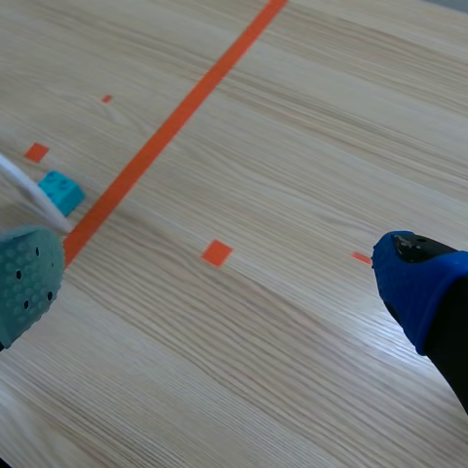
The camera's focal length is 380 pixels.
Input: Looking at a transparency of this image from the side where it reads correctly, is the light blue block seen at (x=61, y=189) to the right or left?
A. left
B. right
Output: A
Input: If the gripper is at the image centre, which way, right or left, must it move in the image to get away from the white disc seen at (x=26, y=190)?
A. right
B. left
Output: A
